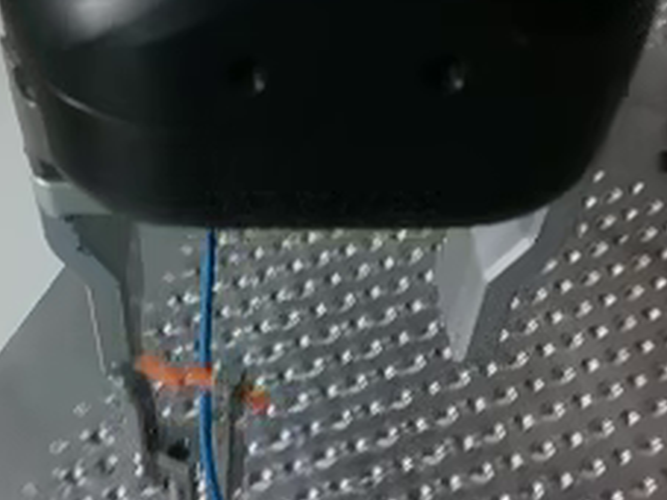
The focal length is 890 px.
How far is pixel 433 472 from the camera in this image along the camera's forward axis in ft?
1.209

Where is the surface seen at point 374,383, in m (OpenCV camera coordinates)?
(0.018, 0.059, 0.394)

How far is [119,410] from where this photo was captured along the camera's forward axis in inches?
14.68

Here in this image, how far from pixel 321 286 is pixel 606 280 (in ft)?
0.445

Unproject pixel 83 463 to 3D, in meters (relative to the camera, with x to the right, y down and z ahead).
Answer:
(-0.102, 0.088, 0.355)

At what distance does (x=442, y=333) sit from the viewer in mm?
414

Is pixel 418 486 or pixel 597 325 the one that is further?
pixel 597 325

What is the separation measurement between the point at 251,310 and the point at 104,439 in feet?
0.312

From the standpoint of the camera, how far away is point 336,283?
430 mm

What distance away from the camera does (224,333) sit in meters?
0.406

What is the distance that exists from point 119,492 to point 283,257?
5.66 inches

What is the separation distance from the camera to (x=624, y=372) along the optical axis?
0.410 metres

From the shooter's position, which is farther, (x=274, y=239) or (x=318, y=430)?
(x=274, y=239)

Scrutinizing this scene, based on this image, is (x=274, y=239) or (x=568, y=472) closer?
(x=568, y=472)

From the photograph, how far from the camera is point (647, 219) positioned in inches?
18.71

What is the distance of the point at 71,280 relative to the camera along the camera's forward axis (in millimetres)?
417

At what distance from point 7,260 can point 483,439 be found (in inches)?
9.45
